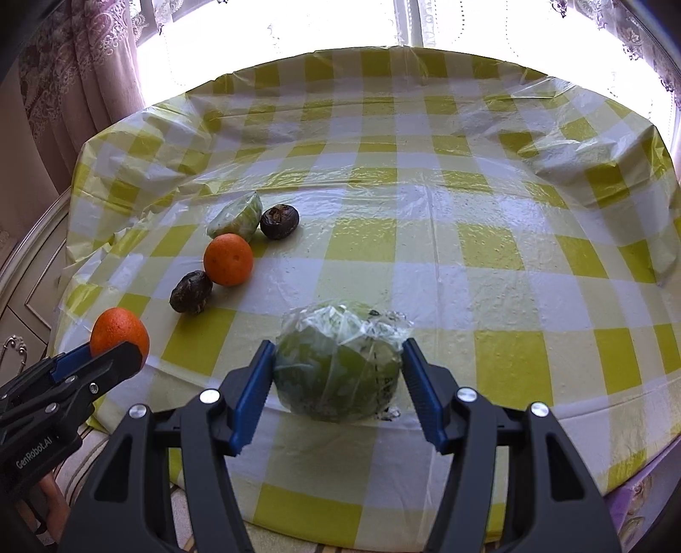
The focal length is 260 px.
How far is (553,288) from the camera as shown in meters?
0.16

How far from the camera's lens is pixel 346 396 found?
3.59 inches

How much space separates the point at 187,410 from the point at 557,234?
31.1 centimetres

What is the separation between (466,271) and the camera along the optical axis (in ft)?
0.60

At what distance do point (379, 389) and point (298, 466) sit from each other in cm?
7.3

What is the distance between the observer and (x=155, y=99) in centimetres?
39.1

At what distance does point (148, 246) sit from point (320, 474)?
32.0 cm

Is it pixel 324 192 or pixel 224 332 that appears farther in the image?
pixel 324 192

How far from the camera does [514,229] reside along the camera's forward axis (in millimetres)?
206

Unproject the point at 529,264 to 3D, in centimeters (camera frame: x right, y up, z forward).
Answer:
(16.0, 1.3, 17.8)

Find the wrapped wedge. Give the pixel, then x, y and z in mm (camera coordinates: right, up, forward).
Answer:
(236, 217), at (-85, 52, 201)

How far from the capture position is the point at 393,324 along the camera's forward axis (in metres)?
0.11

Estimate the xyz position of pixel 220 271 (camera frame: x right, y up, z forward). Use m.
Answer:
(-0.091, 0.007, 0.186)

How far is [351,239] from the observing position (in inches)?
8.72

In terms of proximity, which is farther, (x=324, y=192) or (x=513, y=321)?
(x=324, y=192)

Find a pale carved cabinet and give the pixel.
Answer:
[26,298]

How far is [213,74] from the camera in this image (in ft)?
1.38

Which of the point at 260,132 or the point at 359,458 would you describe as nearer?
the point at 359,458

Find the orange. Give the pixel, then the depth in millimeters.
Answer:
[117, 330], 106 millimeters

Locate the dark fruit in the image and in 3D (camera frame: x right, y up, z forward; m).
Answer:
[191, 292], at (-0.110, -0.009, 0.173)

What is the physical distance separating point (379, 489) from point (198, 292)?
17.7 centimetres
